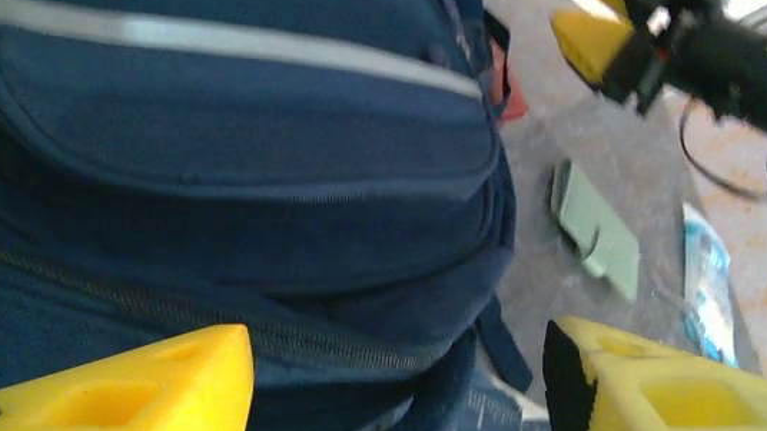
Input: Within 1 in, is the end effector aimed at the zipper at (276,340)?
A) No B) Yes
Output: A
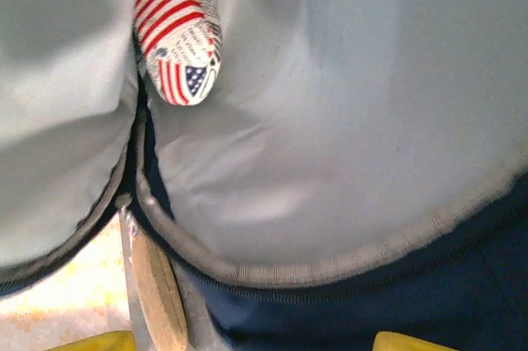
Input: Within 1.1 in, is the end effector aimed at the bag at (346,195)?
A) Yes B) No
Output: B
